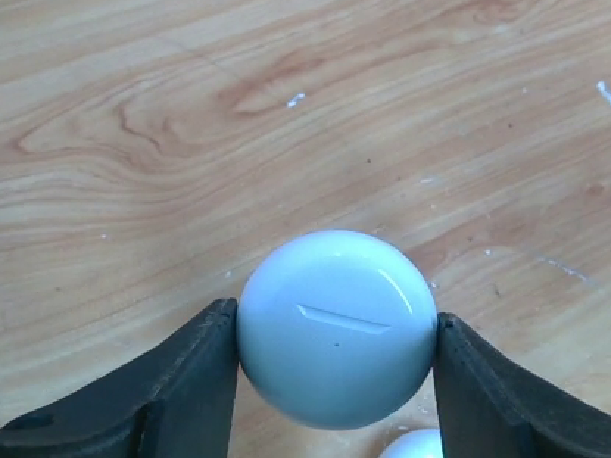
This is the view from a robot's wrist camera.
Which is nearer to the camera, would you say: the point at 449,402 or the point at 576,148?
point at 449,402
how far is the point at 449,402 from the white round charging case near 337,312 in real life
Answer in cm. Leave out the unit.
3.1
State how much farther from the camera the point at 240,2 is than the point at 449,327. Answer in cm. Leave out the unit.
12.9
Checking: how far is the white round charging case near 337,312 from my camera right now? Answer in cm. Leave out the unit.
12.8
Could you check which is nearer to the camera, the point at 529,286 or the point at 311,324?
point at 311,324
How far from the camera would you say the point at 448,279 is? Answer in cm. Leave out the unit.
23.9
